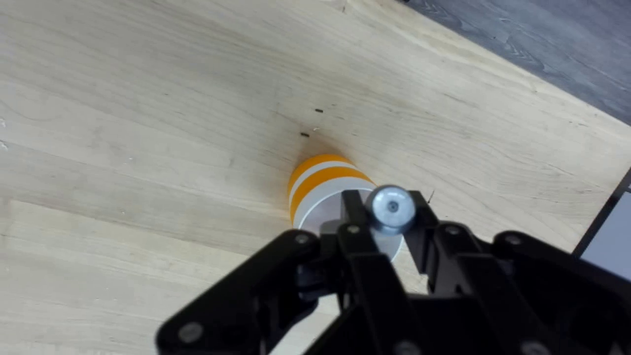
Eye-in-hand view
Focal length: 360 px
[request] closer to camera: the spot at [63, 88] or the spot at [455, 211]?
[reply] spot at [63, 88]
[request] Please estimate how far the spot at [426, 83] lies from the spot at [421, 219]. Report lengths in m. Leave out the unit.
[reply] 0.181
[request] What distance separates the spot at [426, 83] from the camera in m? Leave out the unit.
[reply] 0.290
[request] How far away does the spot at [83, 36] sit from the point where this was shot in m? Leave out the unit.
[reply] 0.235
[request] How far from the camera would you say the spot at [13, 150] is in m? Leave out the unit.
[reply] 0.251
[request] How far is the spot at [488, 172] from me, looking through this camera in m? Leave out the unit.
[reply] 0.332
